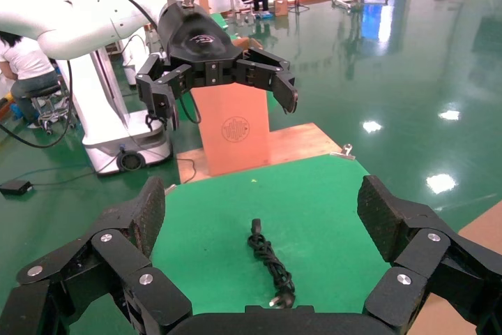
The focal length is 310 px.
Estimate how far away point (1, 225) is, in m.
1.78
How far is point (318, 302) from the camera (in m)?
0.54
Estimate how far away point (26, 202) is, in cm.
194.1
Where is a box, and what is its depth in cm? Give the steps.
Position in the image: (232, 107)
Edges: (200, 132), (267, 119)
Apparent size = √((267 - 200)² + (132 - 119)²) = 68 px
Real size ≈ 35.8 cm
Depth = focal length × real size / apparent size = 310 × 35.8 / 68 = 163.2 cm
